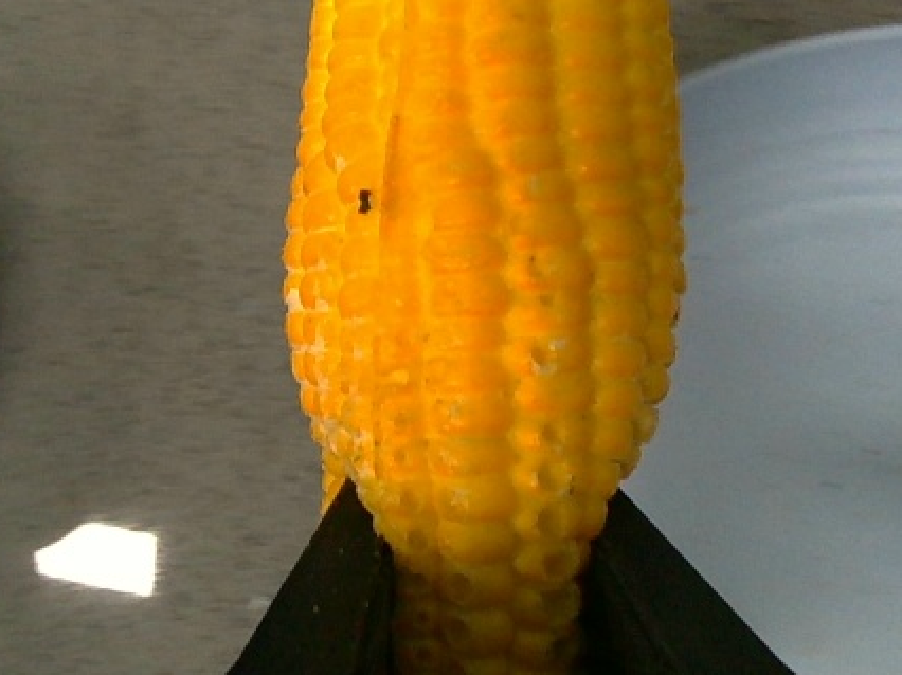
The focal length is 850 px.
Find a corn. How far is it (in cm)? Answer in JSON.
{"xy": [485, 278], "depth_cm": 7.6}
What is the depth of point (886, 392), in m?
0.192
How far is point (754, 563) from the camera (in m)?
0.198
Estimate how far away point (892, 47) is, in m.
0.186
